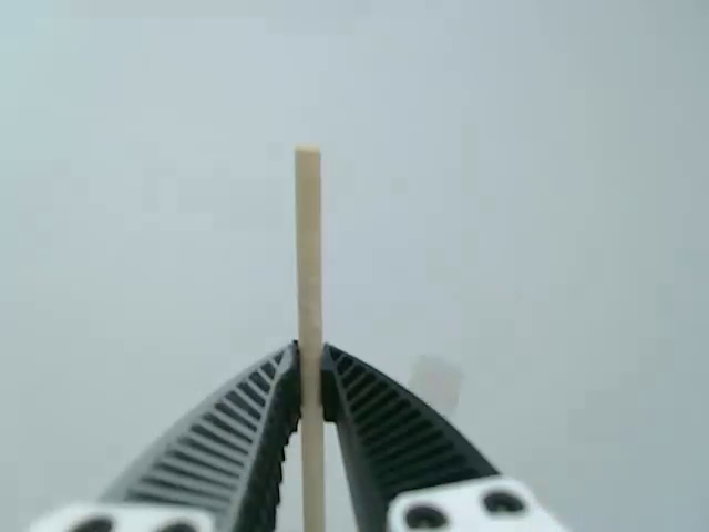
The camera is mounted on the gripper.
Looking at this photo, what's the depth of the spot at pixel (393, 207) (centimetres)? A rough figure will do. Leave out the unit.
43
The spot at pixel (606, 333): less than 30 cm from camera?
No
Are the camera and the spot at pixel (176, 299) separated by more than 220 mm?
Yes
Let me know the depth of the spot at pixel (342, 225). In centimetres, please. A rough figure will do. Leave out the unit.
42
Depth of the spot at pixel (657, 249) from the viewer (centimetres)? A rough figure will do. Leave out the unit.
45
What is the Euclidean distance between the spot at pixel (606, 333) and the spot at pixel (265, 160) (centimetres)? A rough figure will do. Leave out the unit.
33
